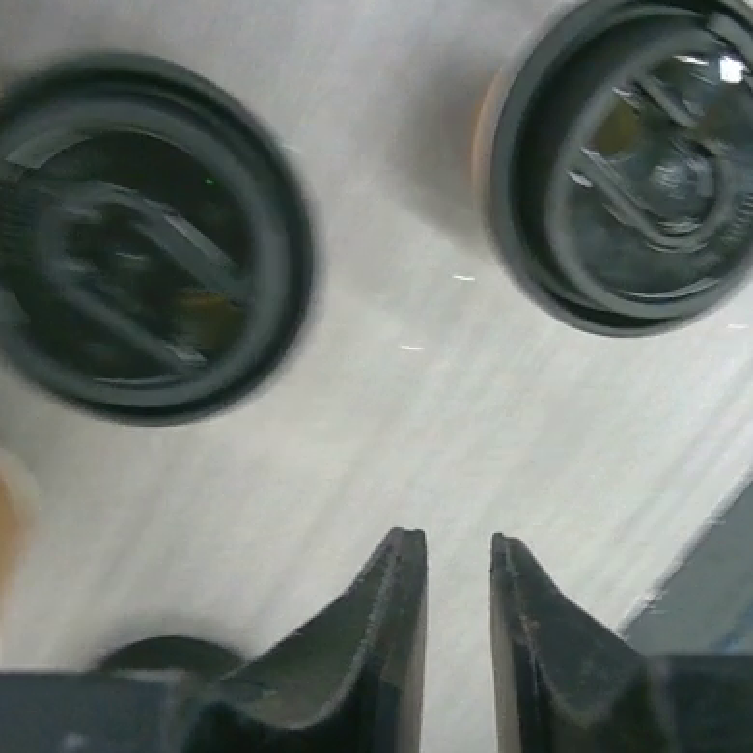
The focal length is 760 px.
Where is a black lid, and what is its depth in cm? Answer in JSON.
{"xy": [134, 234], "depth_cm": 17.4}
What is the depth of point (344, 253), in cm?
28.4
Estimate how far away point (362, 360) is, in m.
0.302
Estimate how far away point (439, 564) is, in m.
0.350
